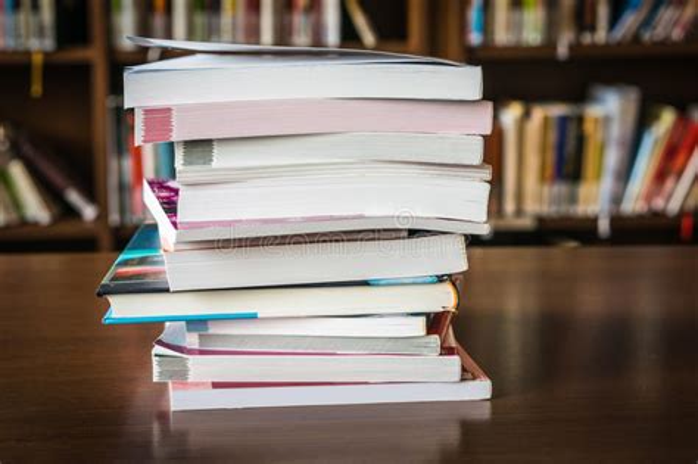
Compute the depth of the stack of books near (x=305, y=226) in camera coordinates. Give it in cm. 109.4
Who is nearer to the camera, the blurred book on shelf near (x=131, y=165) or the book near (x=156, y=296)? book
Judge whether the pink book pages near (x=309, y=118) lies more than 200 centimeters away from the camera. Yes or no? no
Distance from the stack of books near (x=305, y=226) to the book near (x=156, y=296), in cm? 11.0
Tell me if the top book of stack near (x=292, y=74) is nearer to the camera than 200 centimeters. Yes or no? yes
If you measured straight from the blurred book on shelf near (x=131, y=165) to the top book of stack near (x=292, y=74) with a ruler, what would you get, in cm? 191.1
Looking at this photo, what's the depth of the surface at (x=642, y=167), in cm? 304.9
